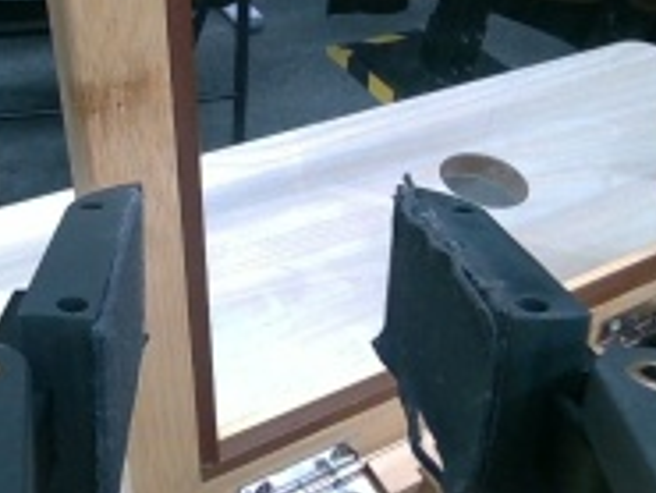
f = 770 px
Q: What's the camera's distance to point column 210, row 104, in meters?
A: 0.156 meters.
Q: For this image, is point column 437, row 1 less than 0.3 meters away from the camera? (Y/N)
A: Y.
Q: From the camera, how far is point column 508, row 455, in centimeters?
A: 8.1 centimeters.
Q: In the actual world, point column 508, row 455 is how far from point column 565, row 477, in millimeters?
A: 5 millimeters.
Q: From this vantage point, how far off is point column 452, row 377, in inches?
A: 3.4 inches.
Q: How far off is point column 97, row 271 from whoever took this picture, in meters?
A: 0.081 meters.
